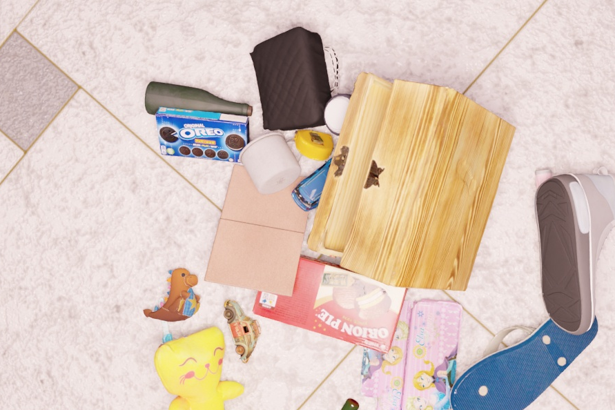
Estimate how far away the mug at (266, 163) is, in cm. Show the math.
Edge pixels: (256, 138), (285, 188)
Physical span ≈ 9.6 cm
Span in pixels = √((285 − 256)² + (188 − 138)²) = 58 px
Focal length ≈ 630 px
Depth = focal length × physical span ÷ span in pixels = 630 × 9.6 ÷ 58 = 104.3 cm
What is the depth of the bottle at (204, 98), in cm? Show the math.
Edge pixels: (144, 104), (251, 106)
Physical span ≈ 17.8 cm
Span in pixels = √((251 − 144)² + (106 − 104)²) = 107 px
Depth = focal length × physical span ÷ span in pixels = 630 × 17.8 ÷ 107 = 104.8 cm
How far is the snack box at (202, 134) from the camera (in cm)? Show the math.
Edge pixels: (156, 128), (249, 138)
Physical span ≈ 15.3 cm
Span in pixels = √((249 − 156)² + (138 − 128)²) = 94 px
Depth = focal length × physical span ÷ span in pixels = 630 × 15.3 ÷ 94 = 102.5 cm
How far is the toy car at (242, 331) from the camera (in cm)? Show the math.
Edge pixels: (226, 300), (247, 362)
Physical span ≈ 11.1 cm
Span in pixels = √((247 − 226)² + (362 − 300)²) = 65 px
Depth = focal length × physical span ÷ span in pixels = 630 × 11.1 ÷ 65 = 107.6 cm
